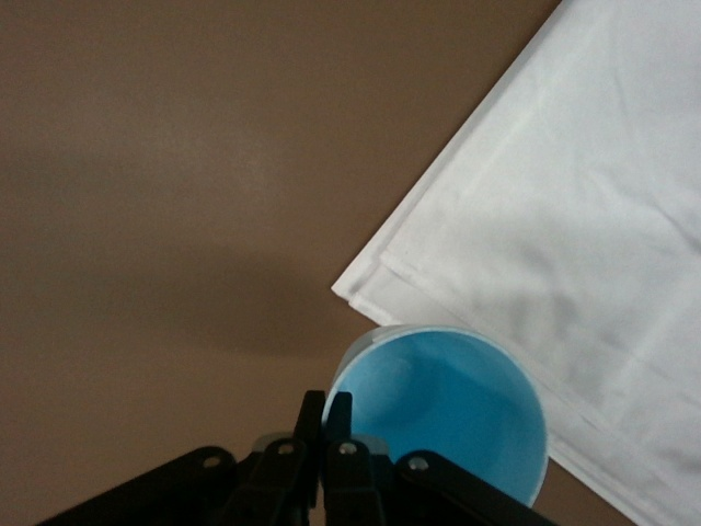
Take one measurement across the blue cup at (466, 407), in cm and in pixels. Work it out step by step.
True span ≈ 7.8 cm
Endpoints: (340, 366), (546, 434)
Span in the image = √((546 − 340)² + (434 − 366)²) = 217 px
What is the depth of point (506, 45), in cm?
29.0
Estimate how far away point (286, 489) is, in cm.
9.4
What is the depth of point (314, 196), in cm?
30.9
